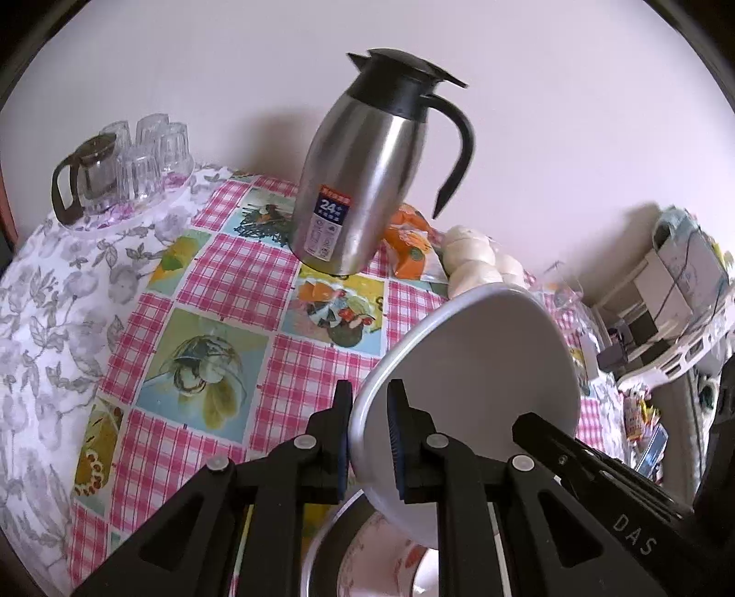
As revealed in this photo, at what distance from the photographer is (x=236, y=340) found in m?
0.266

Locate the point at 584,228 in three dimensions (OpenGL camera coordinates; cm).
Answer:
(50.0, 20.2, -48.2)

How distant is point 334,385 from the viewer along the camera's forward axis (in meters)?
0.279

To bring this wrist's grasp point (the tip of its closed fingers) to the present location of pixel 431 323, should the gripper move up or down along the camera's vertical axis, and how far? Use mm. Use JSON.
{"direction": "up", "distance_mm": 32}

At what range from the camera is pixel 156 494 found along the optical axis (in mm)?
155

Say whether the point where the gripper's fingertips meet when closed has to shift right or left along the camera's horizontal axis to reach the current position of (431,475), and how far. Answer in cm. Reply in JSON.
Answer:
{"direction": "right", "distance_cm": 1.8}

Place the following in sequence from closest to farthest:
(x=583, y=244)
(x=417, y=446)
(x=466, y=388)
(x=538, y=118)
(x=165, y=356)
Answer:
(x=417, y=446), (x=466, y=388), (x=165, y=356), (x=538, y=118), (x=583, y=244)

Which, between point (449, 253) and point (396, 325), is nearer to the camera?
point (396, 325)

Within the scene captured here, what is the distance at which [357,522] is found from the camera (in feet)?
0.529

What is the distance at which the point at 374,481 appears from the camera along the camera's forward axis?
85mm

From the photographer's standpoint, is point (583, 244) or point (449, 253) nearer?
point (449, 253)

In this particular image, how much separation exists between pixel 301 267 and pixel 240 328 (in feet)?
0.387

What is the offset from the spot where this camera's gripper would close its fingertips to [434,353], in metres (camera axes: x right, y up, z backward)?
(0.034, 0.016, -0.005)

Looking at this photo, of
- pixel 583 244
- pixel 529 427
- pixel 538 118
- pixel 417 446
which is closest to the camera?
pixel 417 446

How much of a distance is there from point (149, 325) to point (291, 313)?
0.163m

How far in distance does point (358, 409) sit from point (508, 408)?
0.102 metres

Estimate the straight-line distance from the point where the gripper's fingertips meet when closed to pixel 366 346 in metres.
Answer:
0.188

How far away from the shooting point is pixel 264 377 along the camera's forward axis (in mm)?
258

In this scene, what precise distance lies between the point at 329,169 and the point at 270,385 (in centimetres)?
22.1

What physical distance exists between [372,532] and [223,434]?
0.497ft

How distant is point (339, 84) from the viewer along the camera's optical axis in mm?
326

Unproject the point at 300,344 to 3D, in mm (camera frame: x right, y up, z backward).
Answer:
(-70, -30, -291)

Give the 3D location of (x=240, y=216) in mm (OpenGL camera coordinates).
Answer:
(-182, 143, -362)

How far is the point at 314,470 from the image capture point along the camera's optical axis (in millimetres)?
70

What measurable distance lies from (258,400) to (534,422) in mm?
226

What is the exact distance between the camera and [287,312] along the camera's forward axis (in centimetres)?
30.4

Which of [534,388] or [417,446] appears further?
[534,388]
